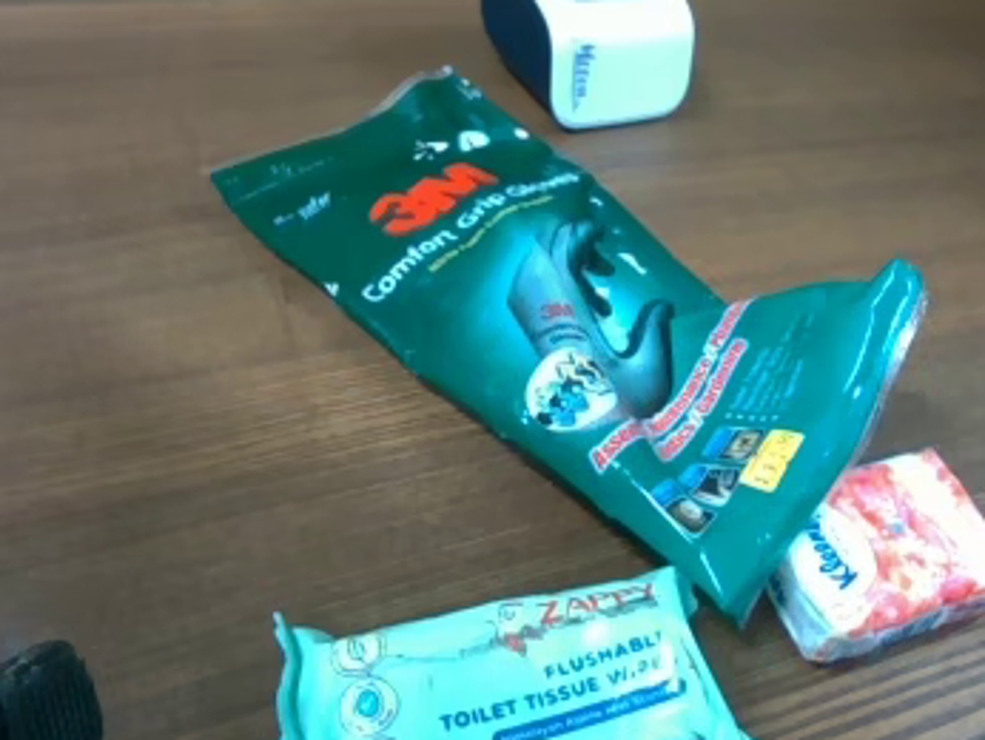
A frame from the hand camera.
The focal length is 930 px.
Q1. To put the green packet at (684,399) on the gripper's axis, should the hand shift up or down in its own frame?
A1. down

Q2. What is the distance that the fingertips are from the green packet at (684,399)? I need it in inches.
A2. 9.2 in

